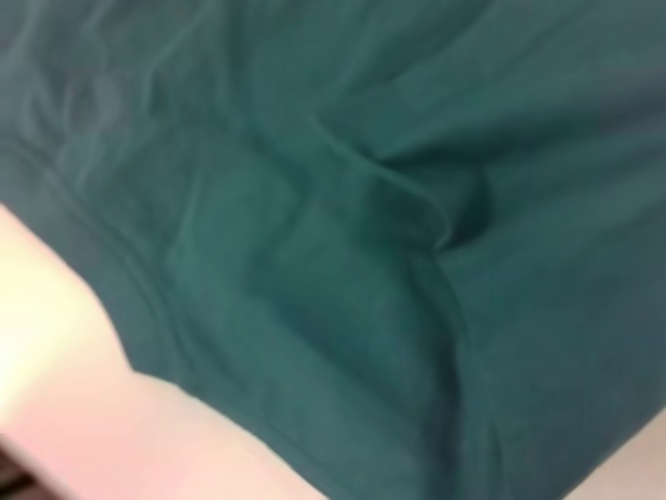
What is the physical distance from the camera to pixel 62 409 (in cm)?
28.5
